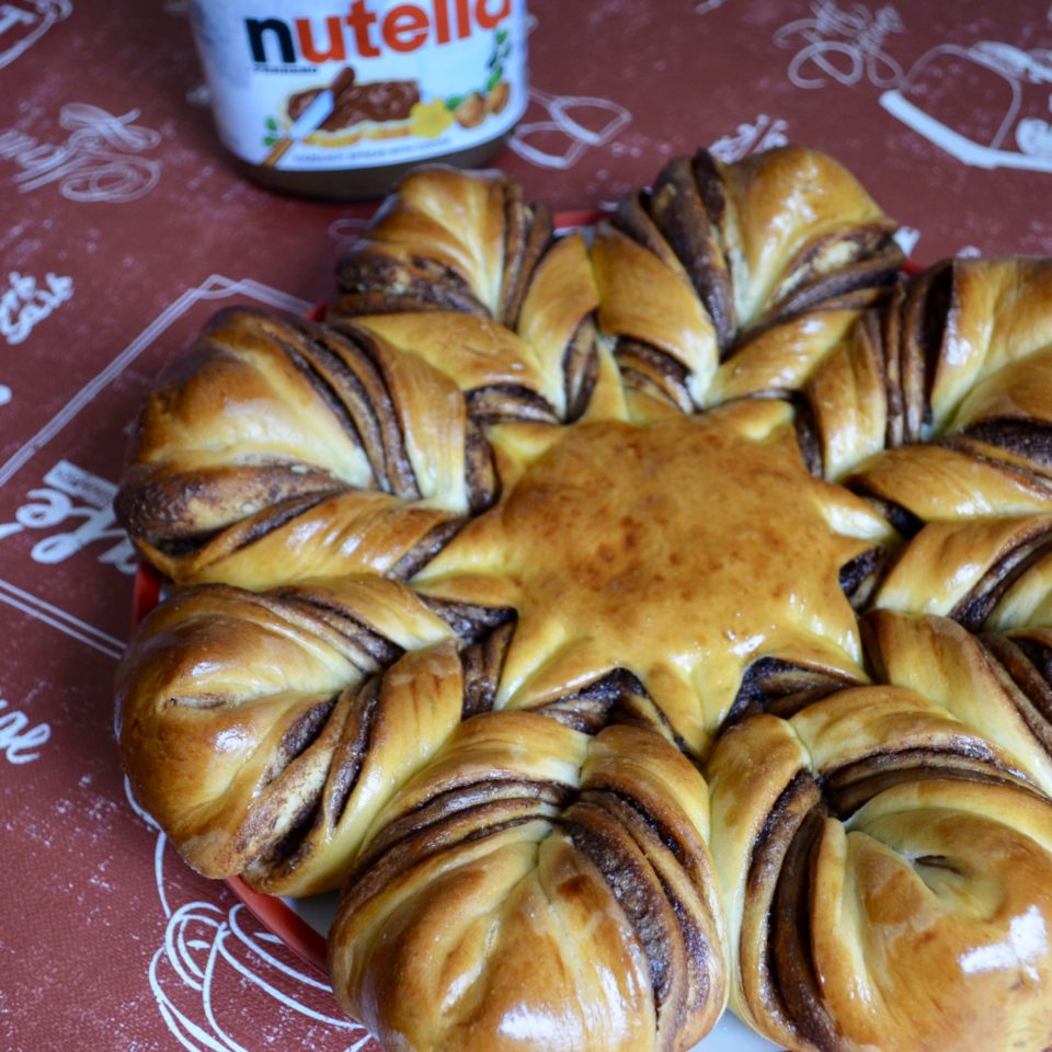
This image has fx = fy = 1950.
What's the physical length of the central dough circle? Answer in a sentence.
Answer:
I'd say 10.5cm.
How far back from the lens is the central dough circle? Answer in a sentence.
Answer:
I'd estimate 45.1cm.
